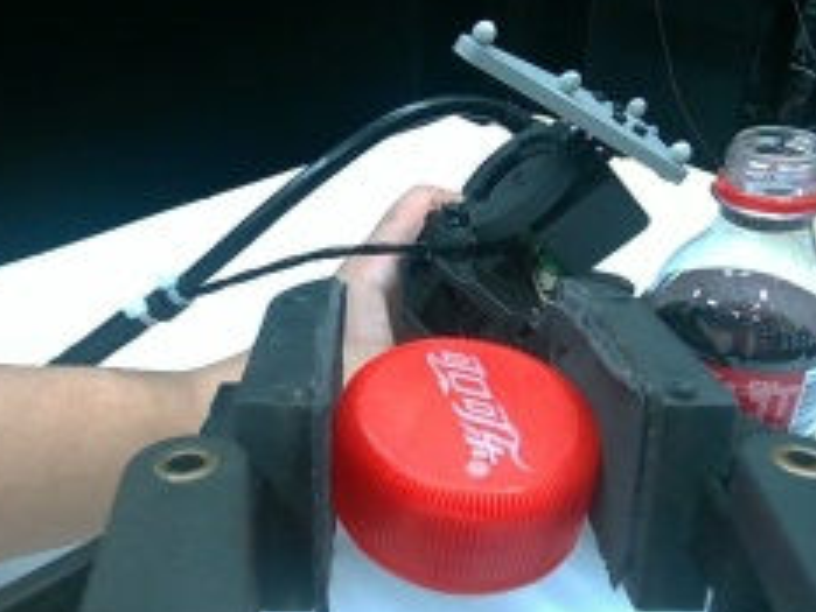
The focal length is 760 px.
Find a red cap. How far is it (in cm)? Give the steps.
Pixel: (467, 431)
Edge pixels: (465, 340), (465, 592)
Span in the image = 592 − 340 = 252 px
Real span ≈ 3.0 cm
Distance from the camera = focal length × real span / span in the image = 760 × 3.0 / 252 = 9.0 cm
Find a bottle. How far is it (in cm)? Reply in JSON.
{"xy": [744, 295], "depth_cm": 23.9}
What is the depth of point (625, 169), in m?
0.578
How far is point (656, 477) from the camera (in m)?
0.074
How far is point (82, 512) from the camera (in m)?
0.233
